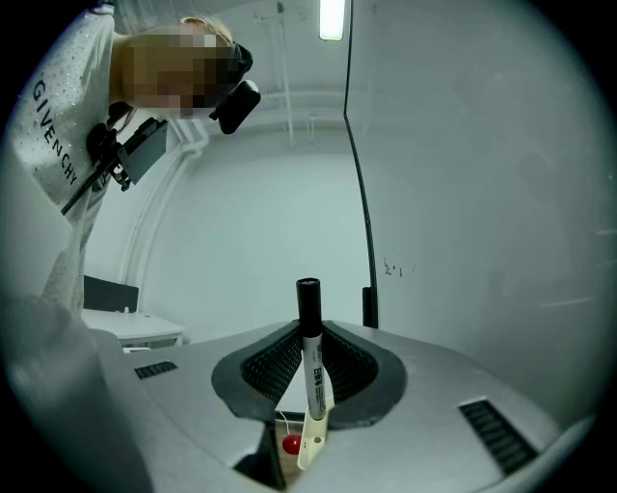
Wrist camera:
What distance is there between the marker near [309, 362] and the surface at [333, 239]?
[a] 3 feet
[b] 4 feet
b

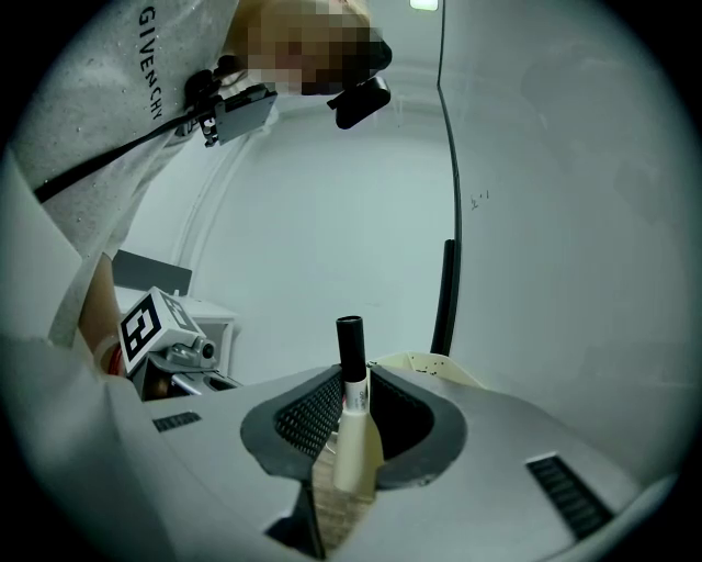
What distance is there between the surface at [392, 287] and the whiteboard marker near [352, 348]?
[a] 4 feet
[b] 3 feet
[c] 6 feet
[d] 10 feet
a

